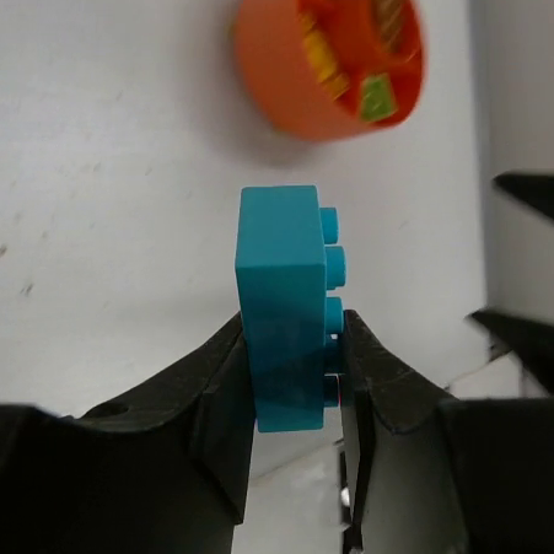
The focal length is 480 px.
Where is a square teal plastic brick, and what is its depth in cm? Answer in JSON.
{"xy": [289, 258], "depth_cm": 10.4}
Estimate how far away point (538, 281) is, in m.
0.696
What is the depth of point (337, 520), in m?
0.468
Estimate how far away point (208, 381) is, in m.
0.088
